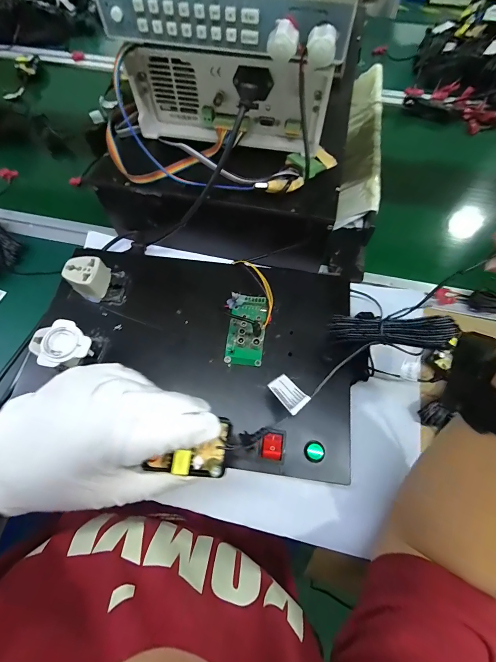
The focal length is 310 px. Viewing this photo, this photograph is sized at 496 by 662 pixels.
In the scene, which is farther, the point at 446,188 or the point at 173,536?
the point at 446,188

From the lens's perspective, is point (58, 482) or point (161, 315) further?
point (161, 315)

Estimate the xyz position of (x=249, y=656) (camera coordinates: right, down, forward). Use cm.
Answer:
(0.1, 21.2, 19.9)

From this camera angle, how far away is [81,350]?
29.7cm

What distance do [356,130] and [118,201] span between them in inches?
15.98

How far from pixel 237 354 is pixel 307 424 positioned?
0.100 metres

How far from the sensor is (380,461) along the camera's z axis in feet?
1.053

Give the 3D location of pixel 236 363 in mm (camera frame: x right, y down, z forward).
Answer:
(-12, 34, 327)

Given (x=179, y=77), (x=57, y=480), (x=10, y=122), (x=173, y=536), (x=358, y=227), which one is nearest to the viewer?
(x=57, y=480)

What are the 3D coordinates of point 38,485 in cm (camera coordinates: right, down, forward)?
(-11.3, 8.3, 16.5)

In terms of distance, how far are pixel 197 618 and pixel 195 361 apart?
8.06 inches

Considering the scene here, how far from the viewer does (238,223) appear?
42.6cm

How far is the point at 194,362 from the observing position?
0.327 metres

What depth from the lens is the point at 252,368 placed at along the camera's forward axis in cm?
32.6

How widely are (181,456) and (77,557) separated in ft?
0.434

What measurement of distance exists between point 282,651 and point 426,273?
1.571ft

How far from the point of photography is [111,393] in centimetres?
18.2

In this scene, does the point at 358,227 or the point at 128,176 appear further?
the point at 358,227

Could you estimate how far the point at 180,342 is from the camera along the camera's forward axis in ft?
1.111

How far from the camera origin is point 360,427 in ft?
1.145

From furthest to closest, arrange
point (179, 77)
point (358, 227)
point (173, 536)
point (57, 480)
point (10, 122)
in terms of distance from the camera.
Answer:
point (10, 122)
point (358, 227)
point (179, 77)
point (173, 536)
point (57, 480)

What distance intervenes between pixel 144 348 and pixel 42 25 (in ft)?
2.920

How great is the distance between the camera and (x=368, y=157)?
0.461 meters
